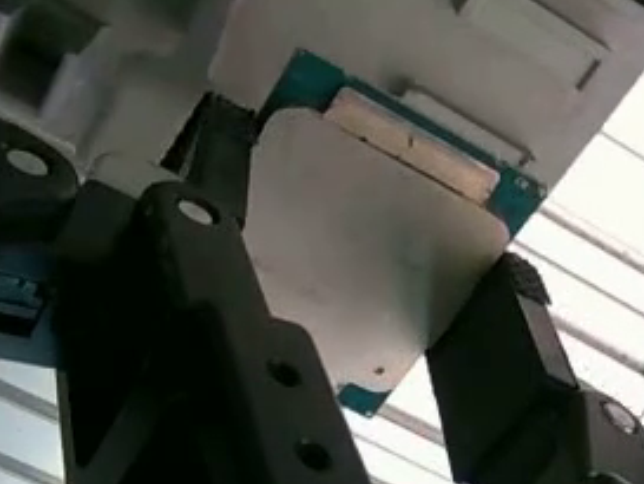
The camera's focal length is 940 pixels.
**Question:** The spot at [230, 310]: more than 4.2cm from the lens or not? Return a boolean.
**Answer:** True

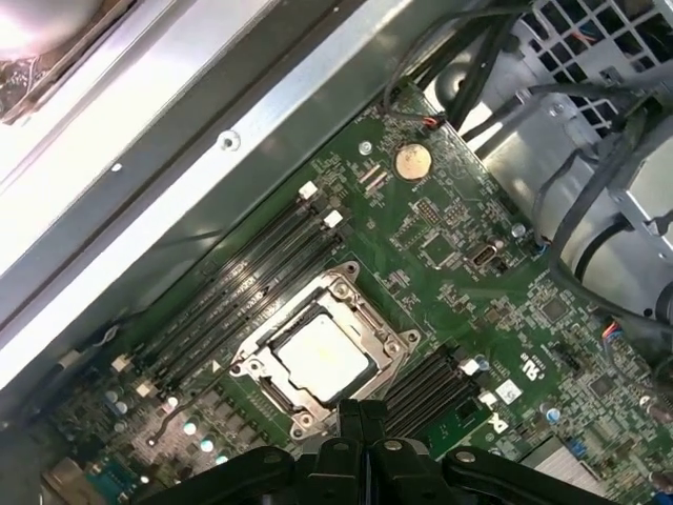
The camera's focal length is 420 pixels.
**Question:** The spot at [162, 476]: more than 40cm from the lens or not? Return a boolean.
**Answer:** False

